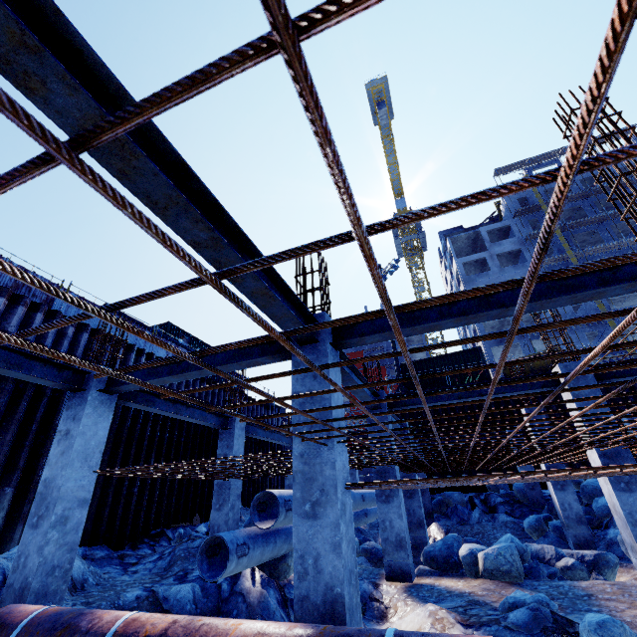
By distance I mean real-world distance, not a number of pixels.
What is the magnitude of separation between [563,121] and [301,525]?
300 inches

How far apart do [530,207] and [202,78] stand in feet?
162

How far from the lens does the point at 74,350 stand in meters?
10.8

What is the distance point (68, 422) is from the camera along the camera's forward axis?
20.2 ft

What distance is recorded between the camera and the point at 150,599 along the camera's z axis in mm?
6402

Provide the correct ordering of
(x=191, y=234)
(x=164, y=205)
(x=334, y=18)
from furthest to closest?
1. (x=191, y=234)
2. (x=164, y=205)
3. (x=334, y=18)

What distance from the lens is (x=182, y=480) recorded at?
1391cm

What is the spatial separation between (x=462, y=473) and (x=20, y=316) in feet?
69.2

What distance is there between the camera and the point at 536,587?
20.2 ft

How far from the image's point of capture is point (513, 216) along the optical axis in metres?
41.6

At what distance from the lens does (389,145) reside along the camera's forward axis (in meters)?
56.1

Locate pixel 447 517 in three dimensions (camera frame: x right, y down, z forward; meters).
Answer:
(6.35, 9.79, 15.70)

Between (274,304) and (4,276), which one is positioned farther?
(4,276)

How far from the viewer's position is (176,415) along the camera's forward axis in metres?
8.54

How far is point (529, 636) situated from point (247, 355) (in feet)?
18.1

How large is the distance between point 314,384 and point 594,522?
48.1 feet

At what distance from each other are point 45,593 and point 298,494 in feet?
15.2

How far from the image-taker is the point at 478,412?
3002 millimetres

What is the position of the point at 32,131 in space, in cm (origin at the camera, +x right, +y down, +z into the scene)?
(-49, -32, 54)

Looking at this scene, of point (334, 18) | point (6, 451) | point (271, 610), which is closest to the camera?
point (334, 18)

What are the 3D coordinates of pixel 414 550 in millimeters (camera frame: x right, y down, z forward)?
(3428, 8294, 11367)

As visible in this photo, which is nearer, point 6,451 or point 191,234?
point 191,234

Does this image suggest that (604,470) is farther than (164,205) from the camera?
Yes
